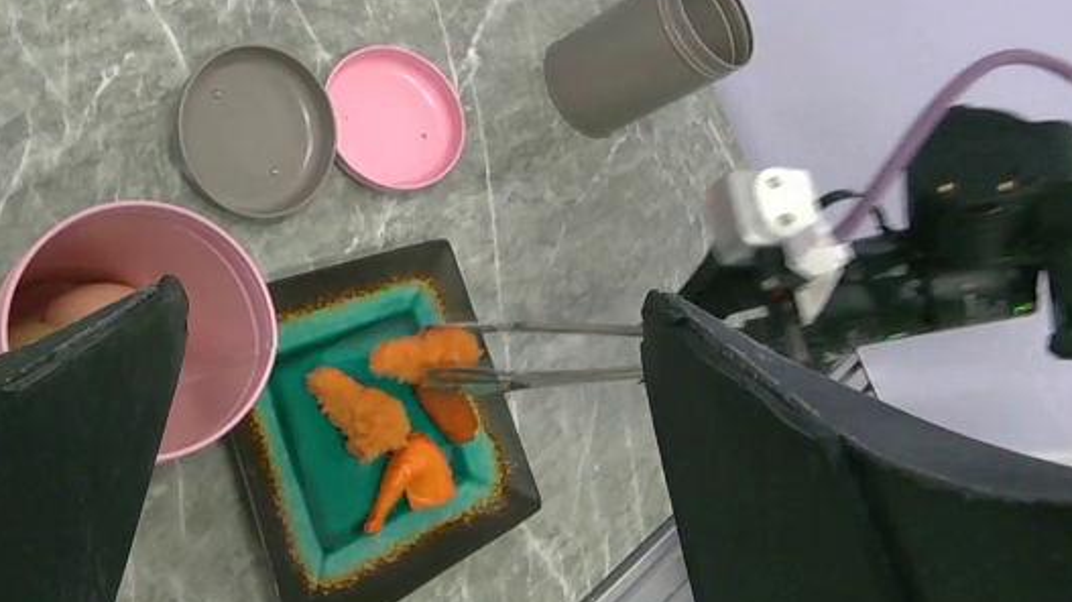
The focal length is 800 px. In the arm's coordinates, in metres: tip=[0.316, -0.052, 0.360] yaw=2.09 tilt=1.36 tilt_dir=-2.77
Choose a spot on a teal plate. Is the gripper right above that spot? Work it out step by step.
Teal plate: at (338, 572)
Spot straight below the gripper: (43, 467)
Gap right in the picture ≈ 0.170 m
Gap up in the picture ≈ -0.047 m
Picture right, in the arm's axes = (cos(yaw), sin(yaw)) = (cos(2.09), sin(2.09)) = (-0.496, 0.868)
Picture up, in the arm's axes = (-sin(yaw), cos(yaw)) = (-0.868, -0.496)
Move = gap right × picture right + gap up × picture up = 0.170 × (-0.496, 0.868) + (-0.047) × (-0.868, -0.496) = (-0.044, 0.171) m
New position = tip + move = (0.316, -0.052) + (-0.044, 0.171) = (0.272, 0.119) m
Distance to move = √((-0.044)² + 0.171²) = 0.177 m
Lined up (within 0.02 m)? 0.177 ≥ 0.02, so no
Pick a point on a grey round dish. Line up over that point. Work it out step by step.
Grey round dish: at (257, 125)
Spot straight below the gripper: (43, 467)
Gap right in the picture ≈ 0.084 m
Gap up in the picture ≈ 0.225 m
Picture right, in the arm's axes = (cos(yaw), sin(yaw)) = (cos(2.09), sin(2.09)) = (-0.496, 0.868)
Picture up, in the arm's axes = (-sin(yaw), cos(yaw)) = (-0.868, -0.496)
Move = gap right × picture right + gap up × picture up = 0.084 × (-0.496, 0.868) + 0.225 × (-0.868, -0.496) = (-0.237, -0.039) m
New position = tip + move = (0.316, -0.052) + (-0.237, -0.039) = (0.079, -0.091) m
Distance to move = √((-0.237)² + (-0.039)²) = 0.240 m
Lined up already (within 0.02 m)? 0.240 ≥ 0.02, so no
